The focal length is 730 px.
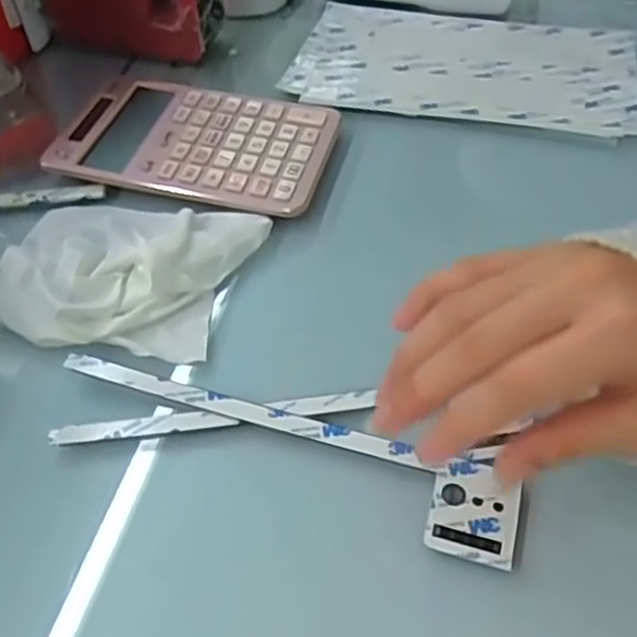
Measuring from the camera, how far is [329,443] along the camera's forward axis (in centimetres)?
34.4

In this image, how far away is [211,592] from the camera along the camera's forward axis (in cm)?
32.7

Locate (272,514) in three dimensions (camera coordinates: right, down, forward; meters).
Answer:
(-0.021, 0.090, 0.338)

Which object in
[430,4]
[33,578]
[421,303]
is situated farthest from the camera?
[430,4]

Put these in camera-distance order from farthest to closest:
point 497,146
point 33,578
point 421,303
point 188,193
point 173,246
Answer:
point 497,146 > point 188,193 > point 173,246 > point 33,578 > point 421,303

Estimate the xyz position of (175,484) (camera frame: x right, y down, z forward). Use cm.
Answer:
(-6.7, 7.7, 34.1)

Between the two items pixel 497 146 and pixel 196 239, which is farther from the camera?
pixel 497 146

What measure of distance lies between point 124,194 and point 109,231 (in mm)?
32

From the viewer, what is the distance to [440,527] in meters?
0.32

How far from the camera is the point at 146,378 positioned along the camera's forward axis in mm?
363

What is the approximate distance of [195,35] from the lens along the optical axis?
0.54m

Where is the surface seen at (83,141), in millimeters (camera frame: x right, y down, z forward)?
(-158, -119, 483)

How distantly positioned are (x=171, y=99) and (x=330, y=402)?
0.27m

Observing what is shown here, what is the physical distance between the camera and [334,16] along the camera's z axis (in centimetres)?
59.2

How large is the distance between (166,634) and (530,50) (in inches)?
18.05

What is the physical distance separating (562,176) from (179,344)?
29.0 cm

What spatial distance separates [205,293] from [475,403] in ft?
0.60

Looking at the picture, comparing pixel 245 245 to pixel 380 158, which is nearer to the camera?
pixel 245 245

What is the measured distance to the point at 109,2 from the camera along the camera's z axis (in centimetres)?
53.7

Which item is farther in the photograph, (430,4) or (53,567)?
(430,4)

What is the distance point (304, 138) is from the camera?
18.71 inches

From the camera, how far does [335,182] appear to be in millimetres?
500

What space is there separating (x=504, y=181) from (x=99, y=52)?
1.111 ft
